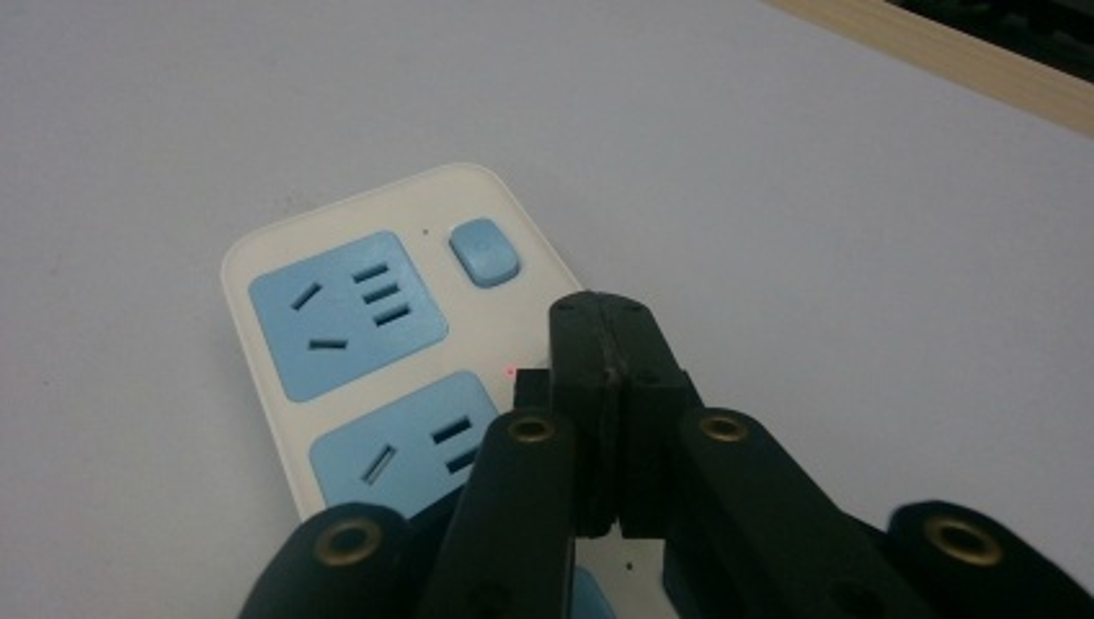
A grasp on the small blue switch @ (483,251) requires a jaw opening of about 1.2 centimetres.
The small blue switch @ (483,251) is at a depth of 12.9 centimetres.
